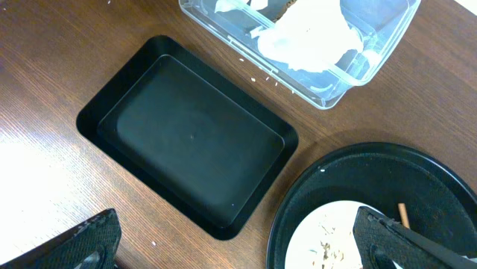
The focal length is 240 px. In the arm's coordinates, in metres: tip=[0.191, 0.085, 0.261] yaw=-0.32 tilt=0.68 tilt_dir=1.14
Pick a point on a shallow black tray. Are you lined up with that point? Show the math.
Shallow black tray: pixel (204, 145)
Where the gripper would land, going straight down: (221, 198)
Error right in the image ≈ -0.028 m
Error up in the image ≈ 0.078 m
Image right, in the arm's axes = (cos(yaw), sin(yaw)) = (cos(-0.32), sin(-0.32)) = (0.949, -0.315)
Image up, in the arm's axes = (-sin(yaw), cos(yaw)) = (0.315, 0.949)
Move = error right * image right + error up * image up = -0.028 * (0.949, -0.315) + 0.078 * (0.315, 0.949) = (-0.002, 0.083) m
Goal = tip + move = (0.191, 0.085) + (-0.002, 0.083) = (0.189, 0.168) m
Distance to move = sqrt((-0.002)^2 + 0.083^2) = 0.083 m
Lined up (within 0.02 m)? 0.083 >= 0.02, so no
